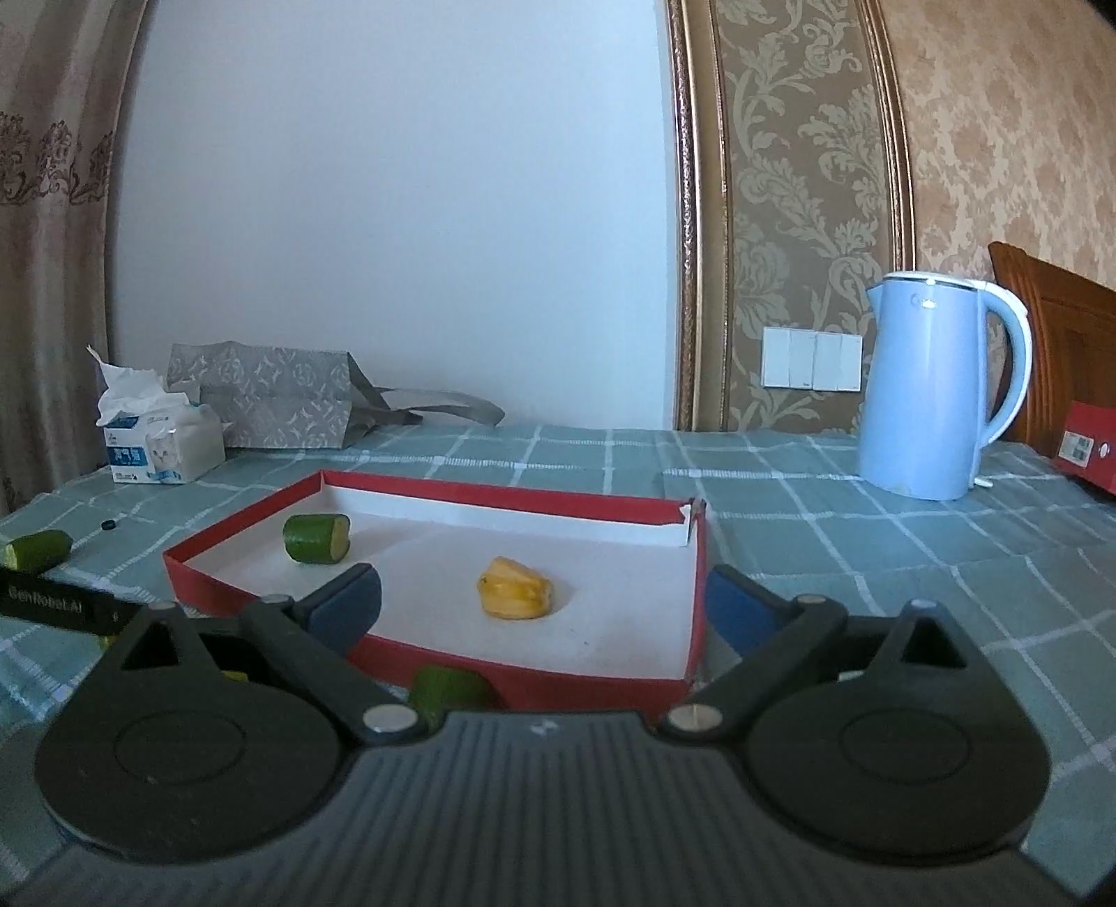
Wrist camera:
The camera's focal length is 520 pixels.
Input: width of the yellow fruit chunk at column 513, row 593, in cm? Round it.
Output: Roughly 4 centimetres.
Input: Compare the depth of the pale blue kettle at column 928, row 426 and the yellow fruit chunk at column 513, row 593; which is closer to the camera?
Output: The yellow fruit chunk.
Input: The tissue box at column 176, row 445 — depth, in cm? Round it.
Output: Roughly 46 centimetres.
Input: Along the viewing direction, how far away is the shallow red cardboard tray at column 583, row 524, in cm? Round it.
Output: Roughly 37 centimetres.
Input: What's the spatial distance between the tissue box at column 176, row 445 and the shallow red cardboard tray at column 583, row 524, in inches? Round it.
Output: Roughly 17 inches.
